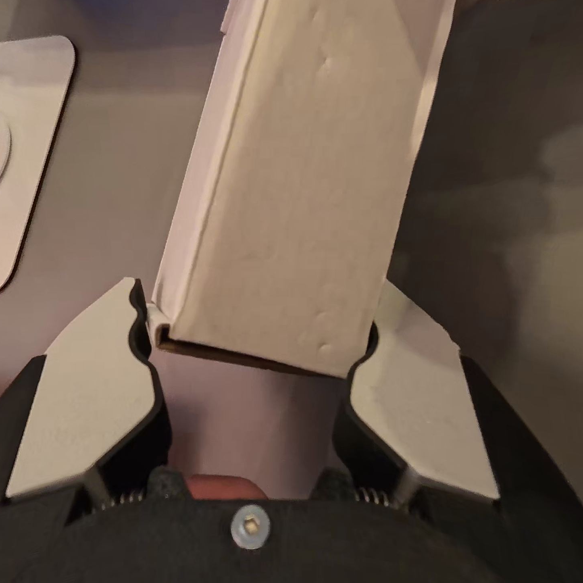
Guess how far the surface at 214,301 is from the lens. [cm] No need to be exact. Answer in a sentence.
The camera is separated from the surface at 214,301 by 7 cm.
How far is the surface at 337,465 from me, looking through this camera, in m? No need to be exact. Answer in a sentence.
From the viewpoint of this photo, the surface at 337,465 is 0.16 m away.
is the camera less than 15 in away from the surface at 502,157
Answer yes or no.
yes
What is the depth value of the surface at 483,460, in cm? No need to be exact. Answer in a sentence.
The camera sees the surface at 483,460 at a depth of 7 cm.
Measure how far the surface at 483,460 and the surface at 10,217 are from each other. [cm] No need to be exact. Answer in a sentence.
In the real scene, the surface at 483,460 and the surface at 10,217 are separated by 33 cm, point to point.
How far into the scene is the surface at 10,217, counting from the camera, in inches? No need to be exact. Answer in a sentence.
The surface at 10,217 has a depth from the camera of 9 in.
